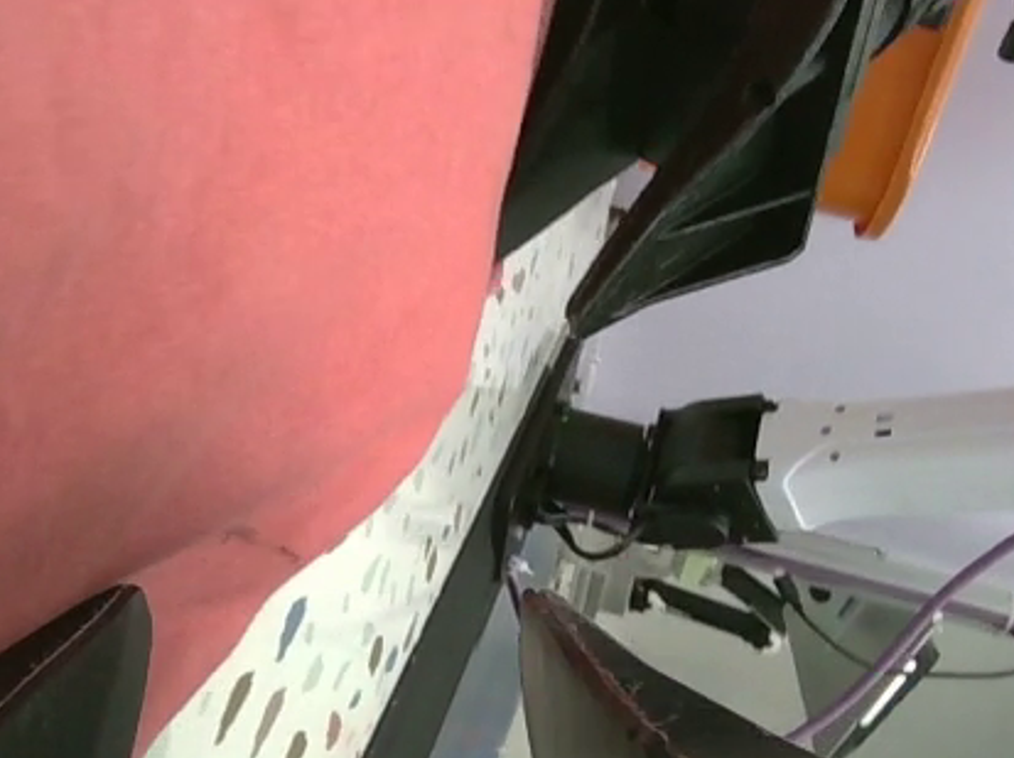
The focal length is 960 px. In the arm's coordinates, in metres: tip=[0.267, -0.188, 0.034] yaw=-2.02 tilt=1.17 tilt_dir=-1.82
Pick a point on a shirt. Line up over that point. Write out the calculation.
Shirt: pixel (69, 168)
Going straight down, the gripper lands at: (172, 551)
Error right in the picture ≈ -0.011 m
Error up in the picture ≈ 0.069 m
Picture right, in the arm's axes = (cos(yaw), sin(yaw)) = (cos(-2.02), sin(-2.02)) = (-0.434, -0.901)
Picture up, in the arm's axes = (-sin(yaw), cos(yaw)) = (0.901, -0.434)
Move = error right · picture right + error up · picture up = -0.011 · (-0.434, -0.901) + 0.069 · (0.901, -0.434) = (0.067, -0.020) m
Target = tip + move = (0.267, -0.188) + (0.067, -0.020) = (0.334, -0.208) m
Distance to move = √(0.067² + (-0.020)²) = 0.070 m
Already lined up (within 0.02 m)? 0.070 ≥ 0.02, so no
